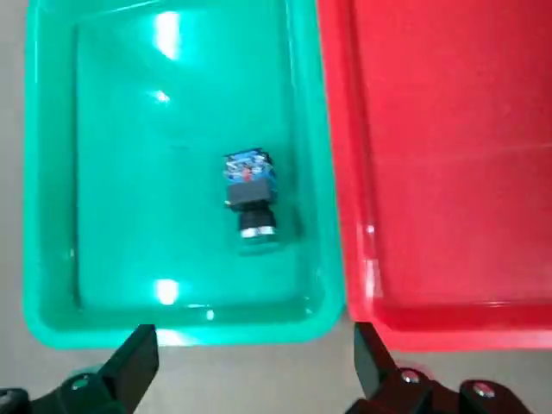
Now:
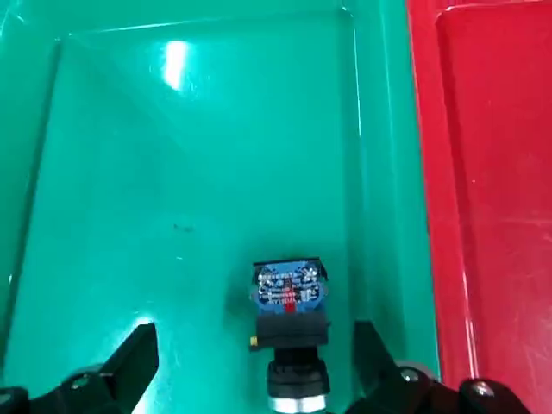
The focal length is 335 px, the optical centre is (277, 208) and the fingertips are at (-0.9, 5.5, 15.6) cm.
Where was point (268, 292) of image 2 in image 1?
[233, 172]
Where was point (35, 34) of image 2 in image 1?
[58, 20]
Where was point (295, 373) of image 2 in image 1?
[253, 215]
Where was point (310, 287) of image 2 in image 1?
[258, 165]
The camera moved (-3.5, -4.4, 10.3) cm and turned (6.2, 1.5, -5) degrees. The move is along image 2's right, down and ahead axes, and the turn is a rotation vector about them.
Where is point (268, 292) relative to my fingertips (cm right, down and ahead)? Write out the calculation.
Match in image 1: (233, 172)
Lens distortion: small
With the camera's turn undone = (233, 172) rotated by (-6.2, -1.5, 5) degrees = (226, 204)
Parallax in y = 204 - 292 = -88 px
Pixels from centre = 204 - 208 = -4 px
Depth = (focal length * move down - pixels from centre * move ahead) / parallax = (335 * (-4.4) - (-4) * 10.3) / (-88) = (-1474 - (-41.2)) / (-88) = -1432.8 / (-88) = 16.3 cm
Right of the camera = (x - centre x) * depth / focal length = (268 - 277) * 16.3 / 335 = -0.4 cm
Down from the camera = (y - centre y) * depth / focal length = (292 - 208) * 16.3 / 335 = 4.1 cm
Offset = (right, down, depth) - fingertips = (-0.4, 4.1, 16.3) - (-0.9, 5.5, 15.6) = (0.5, -1.4, 0.7) cm
Is that point where the fingertips would close? maybe
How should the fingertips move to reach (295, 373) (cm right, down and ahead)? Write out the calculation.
Match in image 1: (253, 215)
Lens distortion: small
With the camera's turn undone = (253, 215) rotated by (-6.2, -1.5, 5) degrees = (242, 249)
Parallax in y = 249 - 373 = -124 px
Pixels from centre = 249 - 208 = 41 px
Depth = (focal length * move down - pixels from centre * move ahead) / parallax = (335 * (-4.4) - 41 * 10.3) / (-124) = (-1474 - 422.3) / (-124) = -1896.3 / (-124) = 15.3 cm
Right of the camera = (x - centre x) * depth / focal length = (295 - 277) * 15.3 / 335 = 0.8 cm
Down from the camera = (y - centre y) * depth / focal length = (373 - 208) * 15.3 / 335 = 7.5 cm
Offset = (right, down, depth) - fingertips = (0.8, 7.5, 15.3) - (-0.9, 5.5, 15.6) = (1.7, 2.0, -0.3) cm
Is that point where the fingertips would close? no
